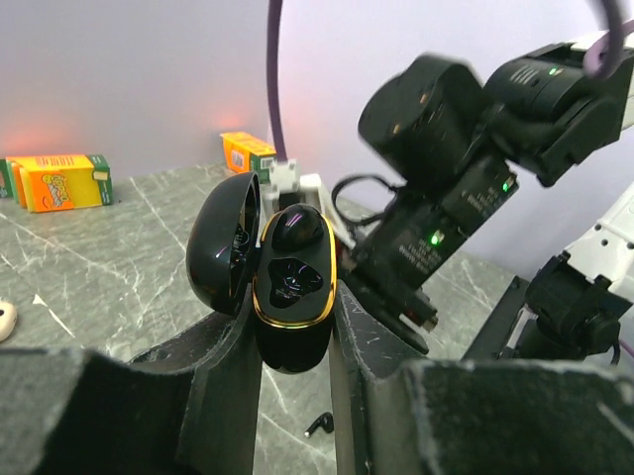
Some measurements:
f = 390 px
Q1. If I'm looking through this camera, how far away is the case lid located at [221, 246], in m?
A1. The case lid located at [221, 246] sits about 0.09 meters away.

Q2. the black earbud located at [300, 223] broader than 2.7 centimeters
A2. No

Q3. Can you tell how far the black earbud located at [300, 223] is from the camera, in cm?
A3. Maybe 12 centimeters.

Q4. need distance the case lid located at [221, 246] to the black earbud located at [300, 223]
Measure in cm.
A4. It comes to 3 centimeters.

